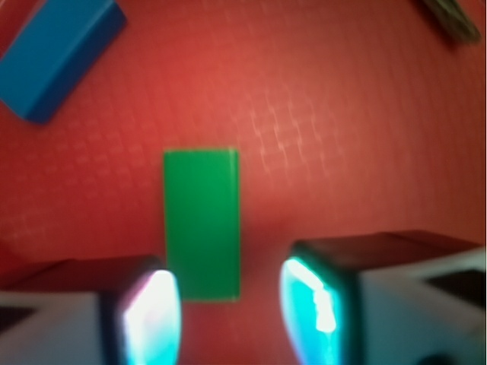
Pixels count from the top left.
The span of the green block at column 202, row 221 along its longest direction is 64 mm.
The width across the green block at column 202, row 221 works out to 31 mm.
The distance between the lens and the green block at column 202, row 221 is 105 mm.
